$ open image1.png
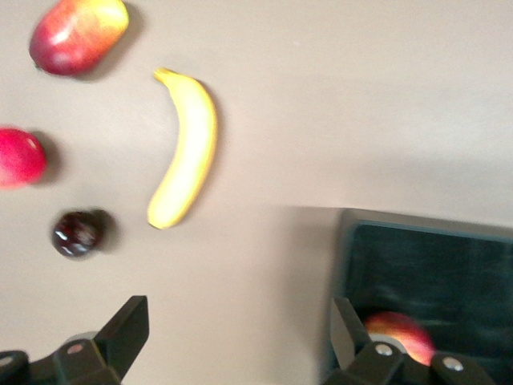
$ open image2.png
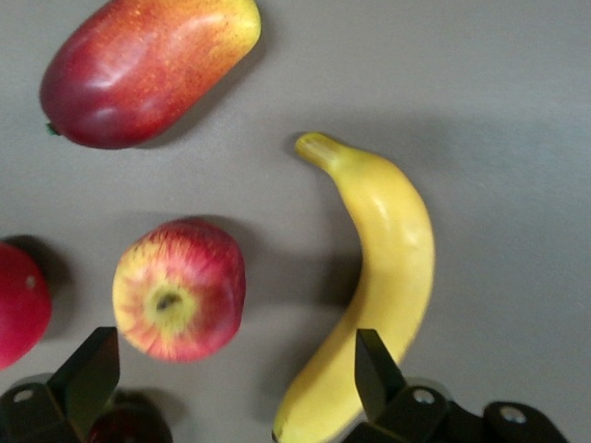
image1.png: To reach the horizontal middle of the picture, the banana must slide right.
